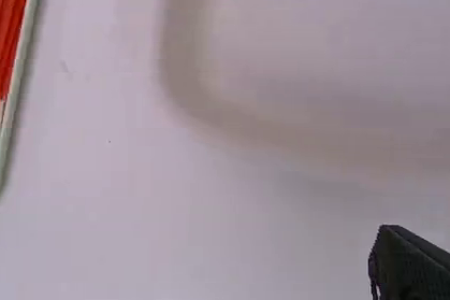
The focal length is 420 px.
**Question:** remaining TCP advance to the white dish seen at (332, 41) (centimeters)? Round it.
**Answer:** Close to 16 centimeters.

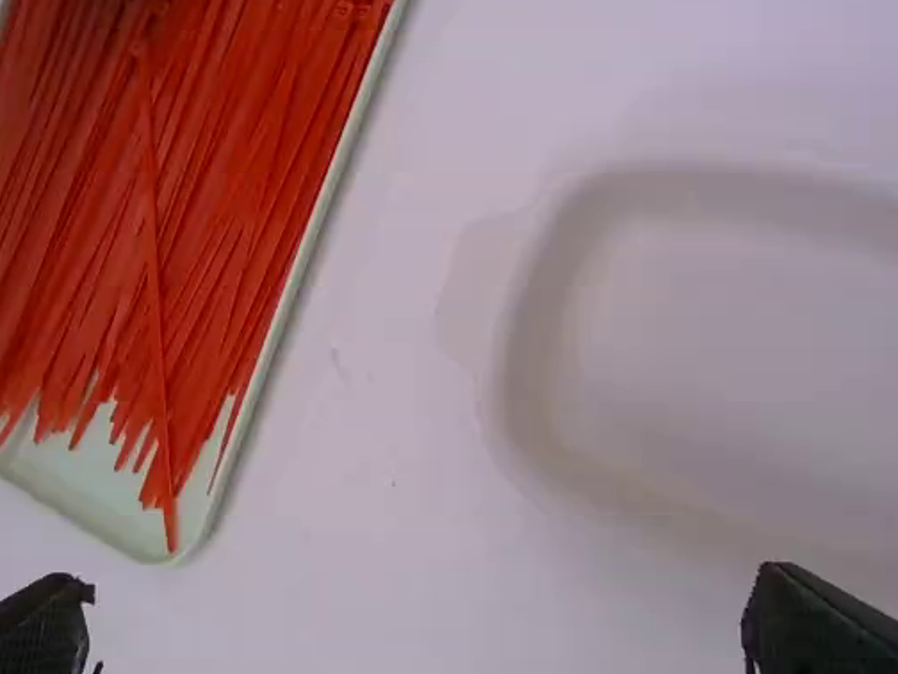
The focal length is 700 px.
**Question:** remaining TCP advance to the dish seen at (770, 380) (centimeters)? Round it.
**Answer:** Close to 16 centimeters.

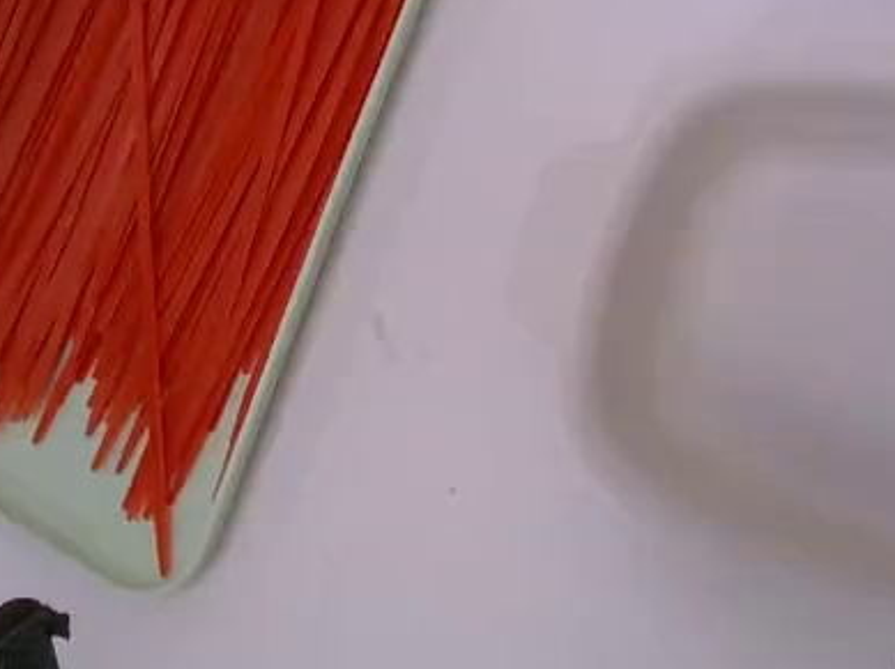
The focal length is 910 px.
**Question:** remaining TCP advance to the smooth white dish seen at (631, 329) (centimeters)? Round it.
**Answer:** Close to 18 centimeters.

